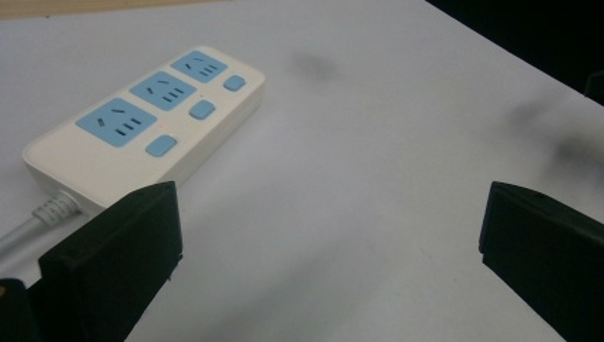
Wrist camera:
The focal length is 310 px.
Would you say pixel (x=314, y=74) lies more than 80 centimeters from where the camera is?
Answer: No.
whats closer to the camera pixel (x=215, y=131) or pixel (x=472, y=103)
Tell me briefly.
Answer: I'd say pixel (x=215, y=131).
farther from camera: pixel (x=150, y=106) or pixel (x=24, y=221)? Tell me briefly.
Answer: Pixel (x=150, y=106), it's more distant.
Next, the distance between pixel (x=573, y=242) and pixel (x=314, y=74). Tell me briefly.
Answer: Around 30.0 centimeters, point to point.
